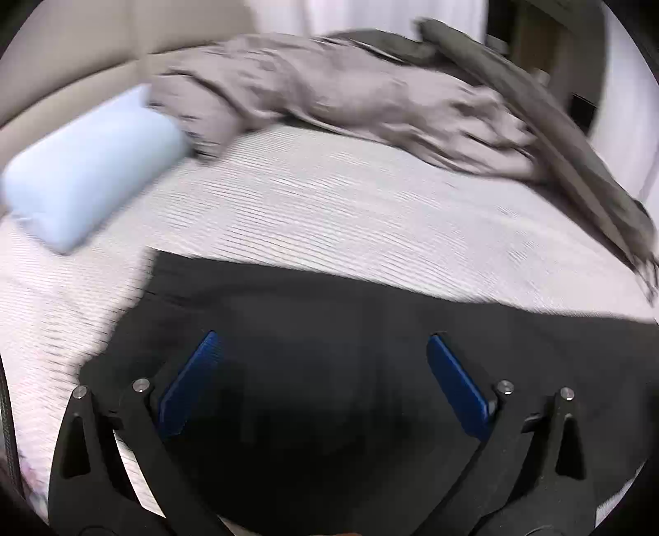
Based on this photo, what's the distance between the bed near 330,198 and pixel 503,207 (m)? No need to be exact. Just about 0.33 m.
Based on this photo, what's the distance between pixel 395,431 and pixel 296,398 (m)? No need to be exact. Just about 0.07 m.
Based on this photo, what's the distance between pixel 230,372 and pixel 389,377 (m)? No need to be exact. Just about 0.12 m.
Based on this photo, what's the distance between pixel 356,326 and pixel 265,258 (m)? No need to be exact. Just about 0.13 m.
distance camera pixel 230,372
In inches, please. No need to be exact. Pixel 230,372 sits about 7 in away.
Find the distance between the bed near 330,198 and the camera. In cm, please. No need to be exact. 35 cm, roughly.
